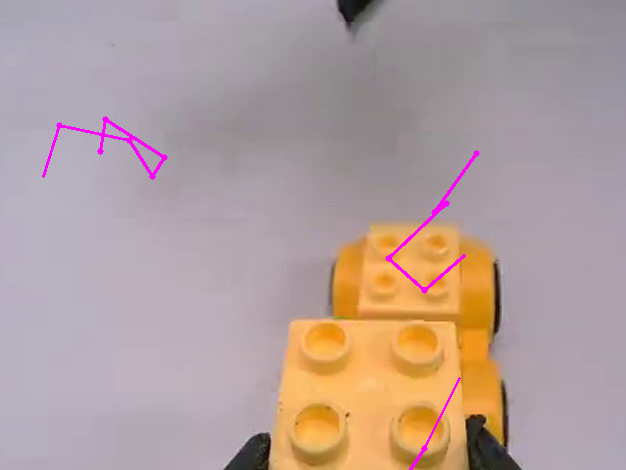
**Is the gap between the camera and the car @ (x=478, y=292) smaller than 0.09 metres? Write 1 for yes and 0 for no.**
0

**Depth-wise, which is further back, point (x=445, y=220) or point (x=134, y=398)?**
point (x=445, y=220)

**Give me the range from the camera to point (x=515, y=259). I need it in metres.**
0.214 metres

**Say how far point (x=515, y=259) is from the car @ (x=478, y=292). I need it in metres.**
0.063 metres

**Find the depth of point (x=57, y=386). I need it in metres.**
0.211 metres

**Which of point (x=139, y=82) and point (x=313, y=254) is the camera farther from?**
point (x=139, y=82)

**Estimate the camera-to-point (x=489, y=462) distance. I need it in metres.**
0.074 metres

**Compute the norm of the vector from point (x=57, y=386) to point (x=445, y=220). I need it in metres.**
0.173 metres

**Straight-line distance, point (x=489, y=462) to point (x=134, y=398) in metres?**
0.160 metres

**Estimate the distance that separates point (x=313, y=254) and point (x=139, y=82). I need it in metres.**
0.199 metres

